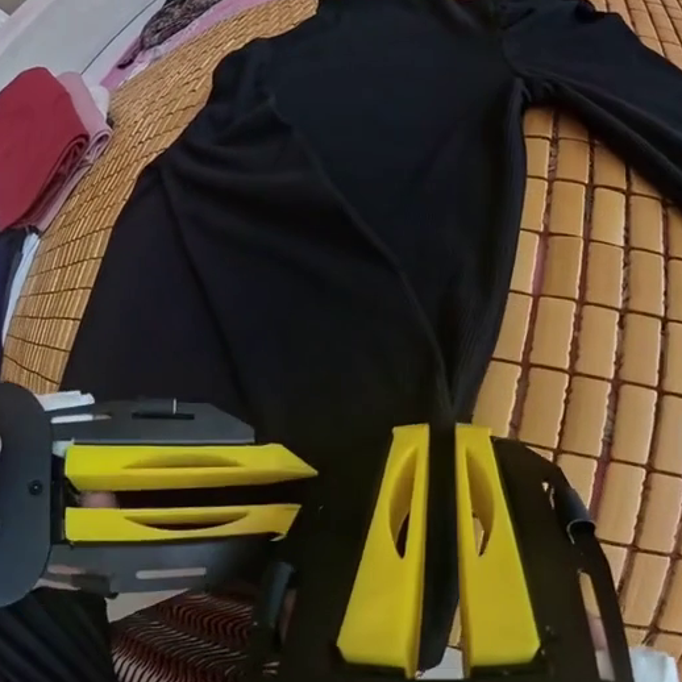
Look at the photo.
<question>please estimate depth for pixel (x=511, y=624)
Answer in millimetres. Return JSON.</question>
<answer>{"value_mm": 46}</answer>
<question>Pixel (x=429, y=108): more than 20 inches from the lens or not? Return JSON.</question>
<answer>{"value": false}</answer>
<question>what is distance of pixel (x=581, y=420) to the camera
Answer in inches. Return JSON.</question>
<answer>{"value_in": 5.9}</answer>
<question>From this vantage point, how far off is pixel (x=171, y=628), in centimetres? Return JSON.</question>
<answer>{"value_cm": 33.1}</answer>
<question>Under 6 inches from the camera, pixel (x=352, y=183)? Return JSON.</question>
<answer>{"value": false}</answer>
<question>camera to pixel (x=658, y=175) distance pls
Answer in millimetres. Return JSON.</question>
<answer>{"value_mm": 163}</answer>
